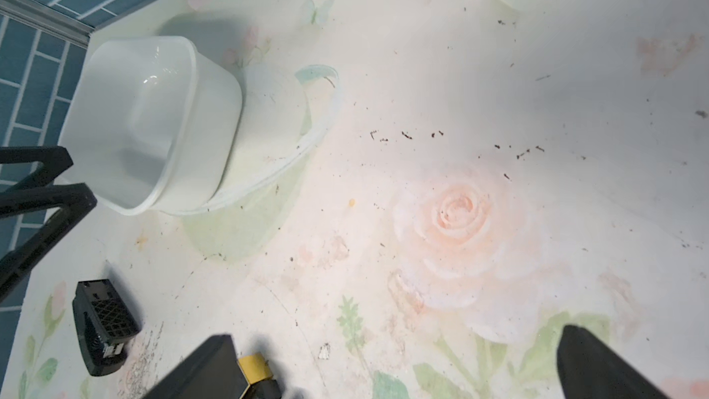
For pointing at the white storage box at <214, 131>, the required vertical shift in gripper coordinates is down.
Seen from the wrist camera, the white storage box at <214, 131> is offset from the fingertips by 17.6 cm to the left.
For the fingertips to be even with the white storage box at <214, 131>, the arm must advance 24.7 cm.
